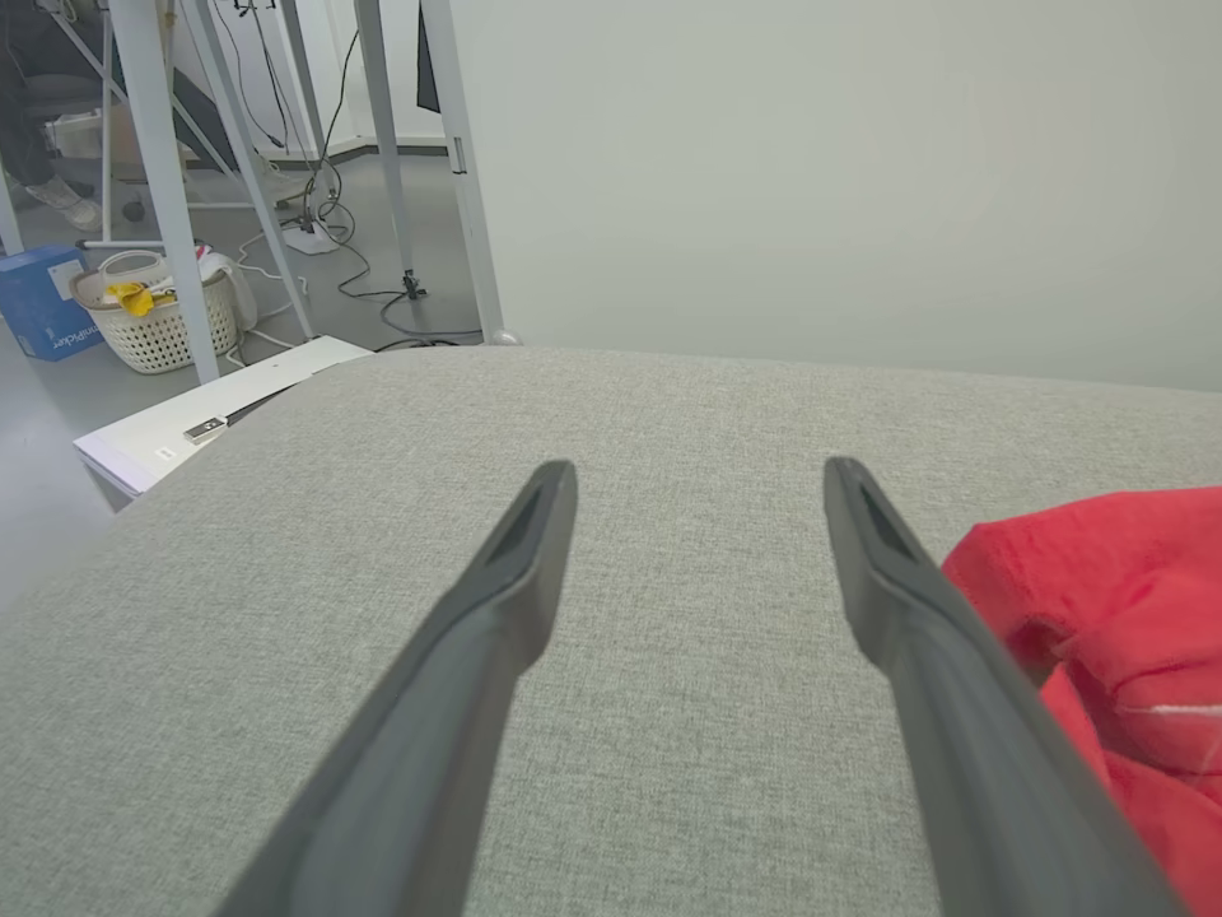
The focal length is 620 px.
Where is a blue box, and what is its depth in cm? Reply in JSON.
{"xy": [28, 278], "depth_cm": 104.3}
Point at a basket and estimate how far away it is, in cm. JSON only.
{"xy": [147, 339], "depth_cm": 102.1}
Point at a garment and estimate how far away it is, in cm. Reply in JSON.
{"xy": [22, 46], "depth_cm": 153.3}
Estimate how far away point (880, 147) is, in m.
0.505
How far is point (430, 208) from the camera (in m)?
1.938
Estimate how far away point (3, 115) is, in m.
1.486
